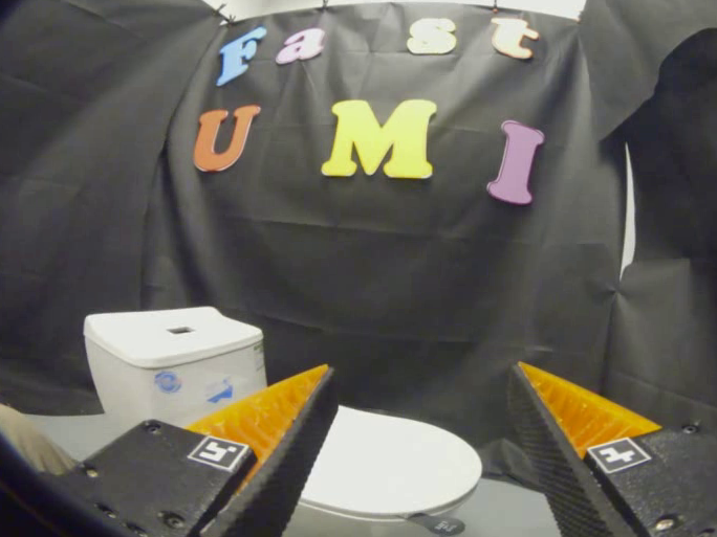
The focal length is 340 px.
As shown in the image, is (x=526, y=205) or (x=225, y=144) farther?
(x=225, y=144)

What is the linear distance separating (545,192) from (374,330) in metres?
0.799

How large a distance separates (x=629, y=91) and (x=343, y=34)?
1.176 m

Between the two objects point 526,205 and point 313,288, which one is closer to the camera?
point 526,205

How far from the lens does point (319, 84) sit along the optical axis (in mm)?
1158

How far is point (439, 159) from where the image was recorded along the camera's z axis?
1.055m

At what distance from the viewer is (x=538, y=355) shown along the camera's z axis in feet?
3.257

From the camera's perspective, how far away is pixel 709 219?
0.404 metres

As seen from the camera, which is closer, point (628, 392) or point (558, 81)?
point (628, 392)

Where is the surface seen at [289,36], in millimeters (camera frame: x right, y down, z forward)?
(-402, -1203, 1187)

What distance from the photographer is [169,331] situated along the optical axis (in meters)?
0.595

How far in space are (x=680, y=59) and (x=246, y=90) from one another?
5.255ft

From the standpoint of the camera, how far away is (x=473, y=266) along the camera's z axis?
1062 millimetres

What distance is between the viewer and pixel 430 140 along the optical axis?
1.061 meters

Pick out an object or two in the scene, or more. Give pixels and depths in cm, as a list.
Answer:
- toilet lid [390, 464]: 52.1 cm
- black cloth wall [400, 275]: 113.3 cm
- white cistern [175, 364]: 48.8 cm

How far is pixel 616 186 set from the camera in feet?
2.498

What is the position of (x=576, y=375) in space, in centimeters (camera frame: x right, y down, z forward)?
(67.8, 42.8, 88.4)

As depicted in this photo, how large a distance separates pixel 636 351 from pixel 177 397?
1.064 meters
